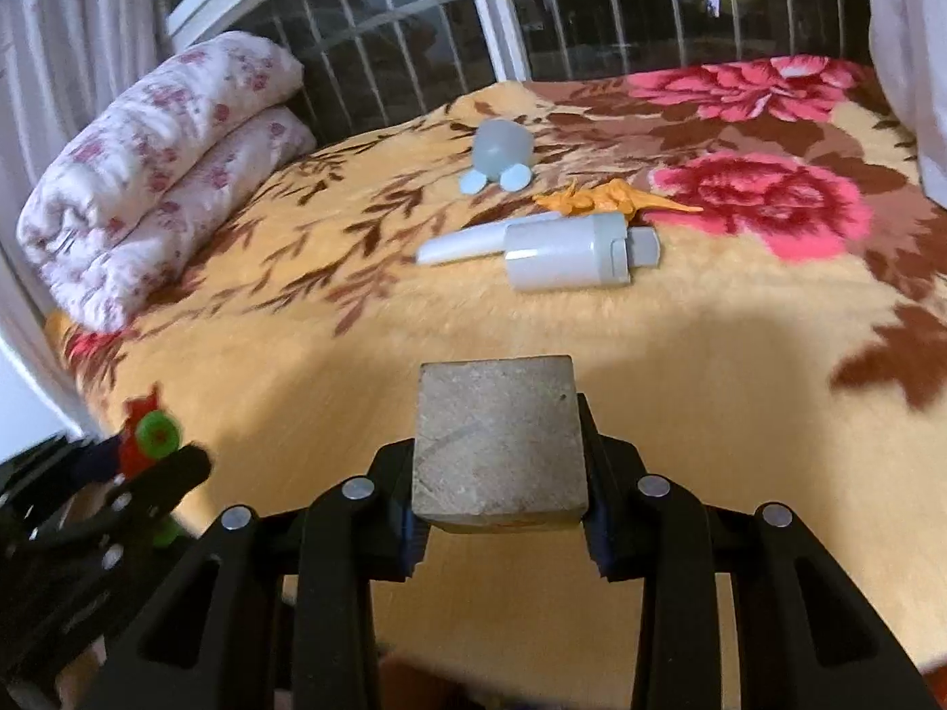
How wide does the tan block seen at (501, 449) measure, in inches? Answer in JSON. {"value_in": 1.4}
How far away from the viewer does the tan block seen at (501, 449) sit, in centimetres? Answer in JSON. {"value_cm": 8.3}
